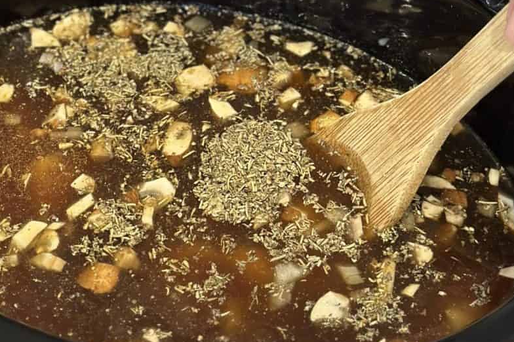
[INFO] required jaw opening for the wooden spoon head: 5.5 centimetres.
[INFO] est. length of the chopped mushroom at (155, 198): 2.4 centimetres.
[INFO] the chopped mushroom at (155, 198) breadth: 1.5 centimetres.
